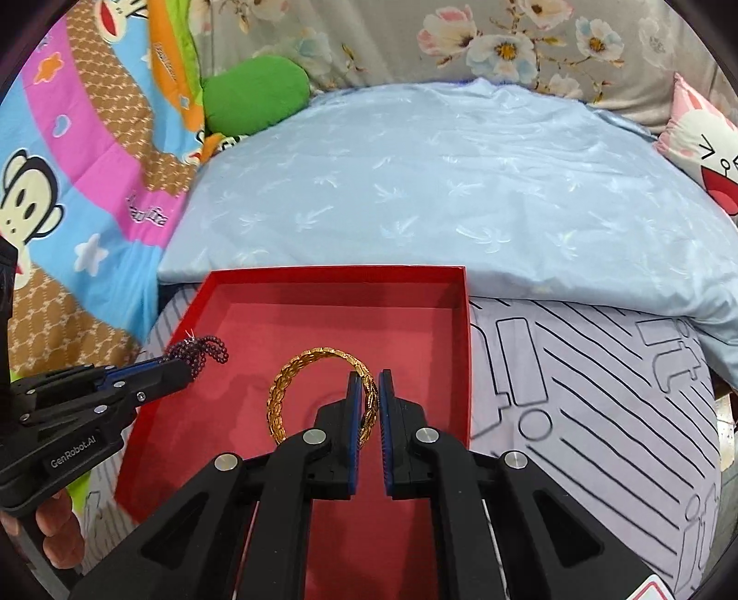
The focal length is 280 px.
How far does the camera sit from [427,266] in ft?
0.684

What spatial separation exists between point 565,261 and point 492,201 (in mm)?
105

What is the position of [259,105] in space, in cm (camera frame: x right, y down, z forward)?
(-31.3, -58.0, 61.1)

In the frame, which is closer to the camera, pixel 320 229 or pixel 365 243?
pixel 365 243

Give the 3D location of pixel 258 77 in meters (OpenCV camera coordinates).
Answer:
(-0.333, -0.691, 0.586)

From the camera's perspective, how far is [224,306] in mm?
278

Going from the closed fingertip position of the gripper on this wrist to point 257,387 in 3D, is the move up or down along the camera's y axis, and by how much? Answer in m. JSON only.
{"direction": "down", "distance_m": 0.028}

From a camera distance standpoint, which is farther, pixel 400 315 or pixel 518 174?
pixel 518 174

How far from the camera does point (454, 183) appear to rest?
0.300 m

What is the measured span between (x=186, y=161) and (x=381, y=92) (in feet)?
1.893

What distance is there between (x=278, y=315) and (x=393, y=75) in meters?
0.852

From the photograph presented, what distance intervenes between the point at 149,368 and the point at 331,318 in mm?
159

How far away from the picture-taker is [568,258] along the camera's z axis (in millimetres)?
206

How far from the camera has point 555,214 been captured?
0.801ft

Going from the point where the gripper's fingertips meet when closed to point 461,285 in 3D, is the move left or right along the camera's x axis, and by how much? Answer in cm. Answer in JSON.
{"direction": "right", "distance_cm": 6.6}

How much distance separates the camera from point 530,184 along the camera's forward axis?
28.3 cm

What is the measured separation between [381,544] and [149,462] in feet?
0.668

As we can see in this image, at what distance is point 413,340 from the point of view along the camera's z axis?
0.224 meters

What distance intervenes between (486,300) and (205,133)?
2.659ft

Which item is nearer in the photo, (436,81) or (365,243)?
(365,243)

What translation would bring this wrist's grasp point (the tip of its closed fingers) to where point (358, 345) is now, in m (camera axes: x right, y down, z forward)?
(-0.011, -0.008, 0.101)

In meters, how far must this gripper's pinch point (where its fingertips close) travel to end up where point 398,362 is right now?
0.088

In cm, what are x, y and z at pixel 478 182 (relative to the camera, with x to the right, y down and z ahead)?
(12.7, -15.1, 29.6)

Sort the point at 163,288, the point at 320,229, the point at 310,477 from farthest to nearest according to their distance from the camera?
the point at 163,288
the point at 320,229
the point at 310,477

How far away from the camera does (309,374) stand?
221 millimetres

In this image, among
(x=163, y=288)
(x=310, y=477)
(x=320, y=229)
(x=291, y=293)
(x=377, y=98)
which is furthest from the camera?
(x=377, y=98)

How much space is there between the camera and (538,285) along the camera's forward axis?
20.2 centimetres
